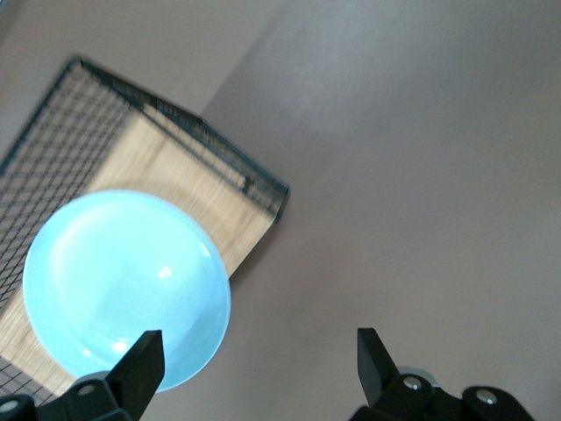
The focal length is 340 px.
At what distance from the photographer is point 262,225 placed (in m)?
0.30

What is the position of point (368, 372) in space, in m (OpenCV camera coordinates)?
(0.033, 0.061, 0.128)

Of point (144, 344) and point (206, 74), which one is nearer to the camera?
point (144, 344)

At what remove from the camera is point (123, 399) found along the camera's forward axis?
113mm

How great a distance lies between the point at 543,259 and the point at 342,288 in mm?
269

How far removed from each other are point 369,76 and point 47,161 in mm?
445

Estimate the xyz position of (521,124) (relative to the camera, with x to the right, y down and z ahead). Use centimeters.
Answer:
(30.1, -11.0, 42.5)

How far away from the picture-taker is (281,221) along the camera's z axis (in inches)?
17.95

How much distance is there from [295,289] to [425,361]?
0.21 m

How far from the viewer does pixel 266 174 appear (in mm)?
447

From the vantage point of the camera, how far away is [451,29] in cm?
41.3

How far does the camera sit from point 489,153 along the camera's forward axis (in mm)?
432

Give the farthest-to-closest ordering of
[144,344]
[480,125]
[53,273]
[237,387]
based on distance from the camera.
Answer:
1. [237,387]
2. [480,125]
3. [53,273]
4. [144,344]

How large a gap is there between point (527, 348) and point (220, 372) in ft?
1.42

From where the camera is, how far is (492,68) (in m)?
0.42

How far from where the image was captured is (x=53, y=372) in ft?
1.10

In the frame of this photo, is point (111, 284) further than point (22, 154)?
No

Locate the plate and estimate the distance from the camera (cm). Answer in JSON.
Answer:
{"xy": [123, 281], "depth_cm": 30.7}
